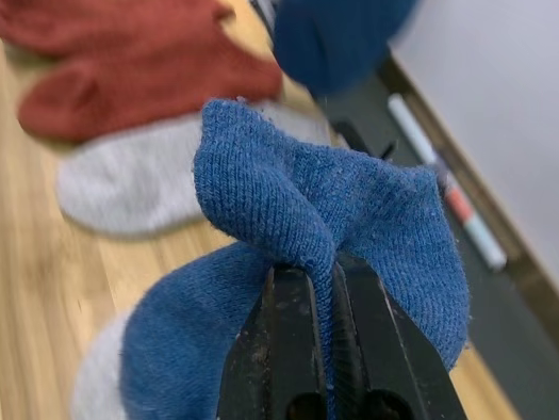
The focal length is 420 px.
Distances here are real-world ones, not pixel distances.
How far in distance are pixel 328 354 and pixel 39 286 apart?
7.43 inches

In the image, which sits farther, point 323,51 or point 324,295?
point 323,51

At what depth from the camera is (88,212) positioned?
23.2 cm

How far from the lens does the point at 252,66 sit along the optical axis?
1.075 ft

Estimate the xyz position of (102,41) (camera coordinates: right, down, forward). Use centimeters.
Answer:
(-13.3, -12.7, 31.3)

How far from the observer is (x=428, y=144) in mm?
1202

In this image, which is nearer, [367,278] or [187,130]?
[367,278]

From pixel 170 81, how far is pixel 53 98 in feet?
0.26

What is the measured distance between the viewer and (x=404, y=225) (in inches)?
4.44

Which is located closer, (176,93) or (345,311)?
(345,311)

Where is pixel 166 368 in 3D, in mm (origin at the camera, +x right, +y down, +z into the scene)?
(-31, 43, 111)

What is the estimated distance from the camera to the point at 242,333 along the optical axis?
72mm

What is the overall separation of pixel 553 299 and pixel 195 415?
1108 mm

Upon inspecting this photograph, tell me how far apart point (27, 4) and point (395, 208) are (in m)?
0.33

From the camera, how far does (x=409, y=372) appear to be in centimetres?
6.1

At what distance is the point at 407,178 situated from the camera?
0.11m

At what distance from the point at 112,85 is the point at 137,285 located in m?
0.15

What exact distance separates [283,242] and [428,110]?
1.23 metres

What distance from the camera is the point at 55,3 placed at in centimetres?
31.9

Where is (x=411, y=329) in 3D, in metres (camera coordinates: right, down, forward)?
(0.022, 0.020, 0.069)

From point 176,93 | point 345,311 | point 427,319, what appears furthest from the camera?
point 176,93

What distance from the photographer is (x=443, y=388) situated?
0.06 metres

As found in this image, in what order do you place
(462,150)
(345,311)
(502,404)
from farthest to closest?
(462,150)
(502,404)
(345,311)
